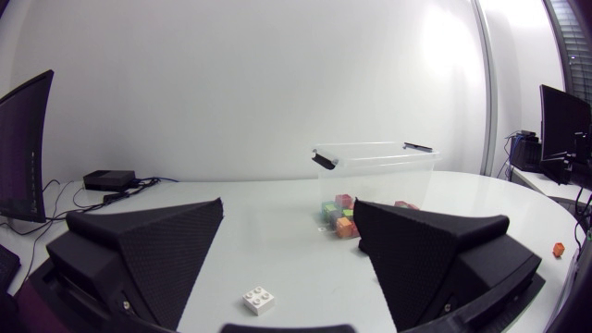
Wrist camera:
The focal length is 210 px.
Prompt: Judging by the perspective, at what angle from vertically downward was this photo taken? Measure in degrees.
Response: 76

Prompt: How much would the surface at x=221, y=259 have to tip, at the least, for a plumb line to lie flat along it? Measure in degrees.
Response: 90

